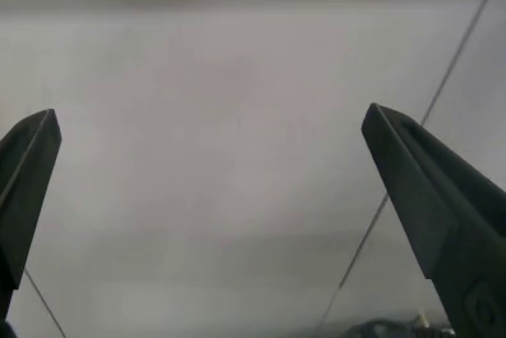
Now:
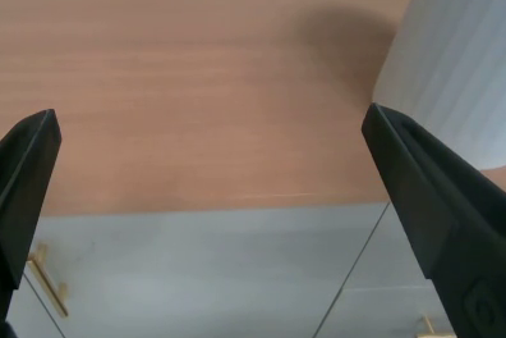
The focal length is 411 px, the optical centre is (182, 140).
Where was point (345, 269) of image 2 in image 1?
hidden
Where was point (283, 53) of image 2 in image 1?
out of view
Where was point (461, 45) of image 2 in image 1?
out of view
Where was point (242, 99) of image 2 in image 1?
out of view
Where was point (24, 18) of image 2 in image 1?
out of view
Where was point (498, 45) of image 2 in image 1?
out of view
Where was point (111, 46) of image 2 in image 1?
out of view
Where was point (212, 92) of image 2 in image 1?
out of view
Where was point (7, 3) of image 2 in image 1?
out of view
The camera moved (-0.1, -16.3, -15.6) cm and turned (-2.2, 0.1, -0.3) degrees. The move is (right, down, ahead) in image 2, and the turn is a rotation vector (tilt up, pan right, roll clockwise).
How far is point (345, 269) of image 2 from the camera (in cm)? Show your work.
Match in image 1: hidden, so can't triangulate
Depth by eye ~ 49.8 cm
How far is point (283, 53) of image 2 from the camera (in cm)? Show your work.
Match in image 1: out of view, so can't triangulate
Depth by eye ~ 49.7 cm
